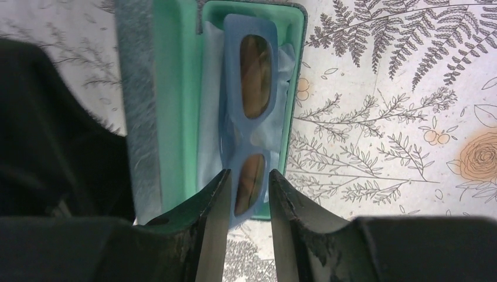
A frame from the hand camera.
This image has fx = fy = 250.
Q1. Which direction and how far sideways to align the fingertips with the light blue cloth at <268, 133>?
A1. Approximately 1.3 cm right.

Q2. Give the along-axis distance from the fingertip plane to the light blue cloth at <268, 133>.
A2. The light blue cloth at <268, 133> is 3.7 cm ahead.

